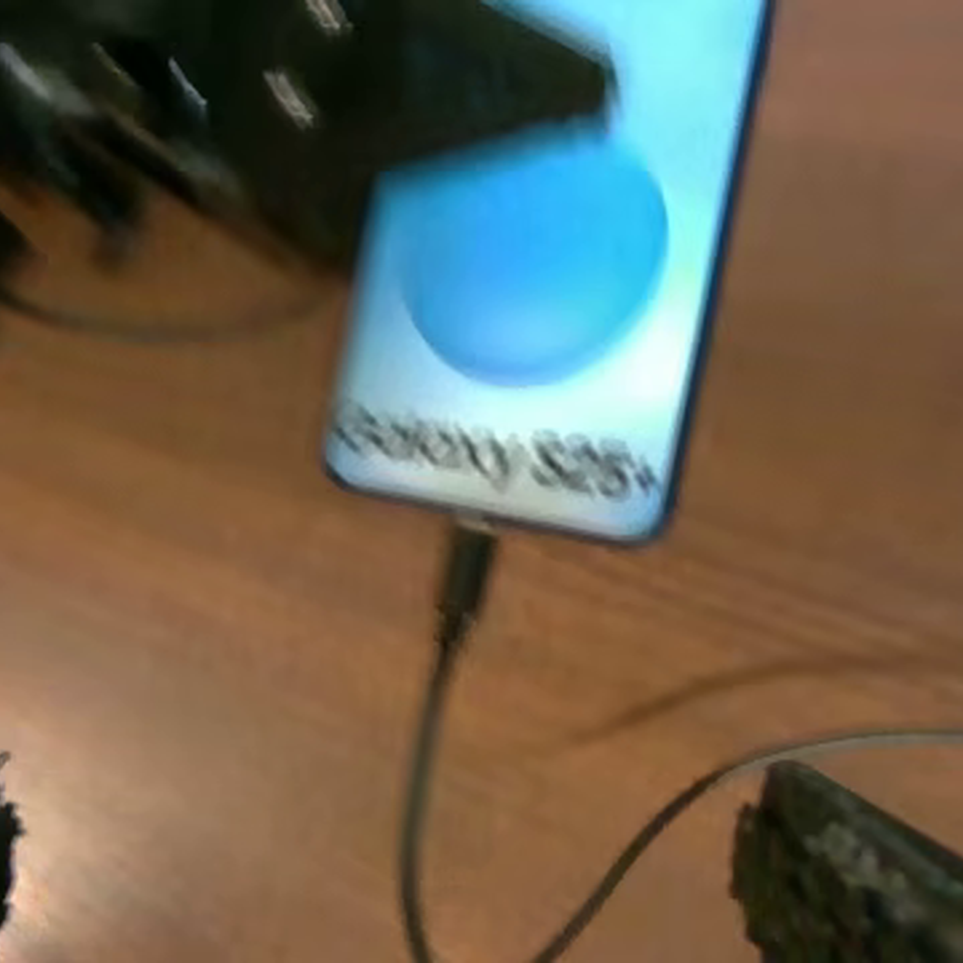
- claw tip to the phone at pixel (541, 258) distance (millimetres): 120
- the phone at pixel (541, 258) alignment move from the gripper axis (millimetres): right by 32 / up by 38
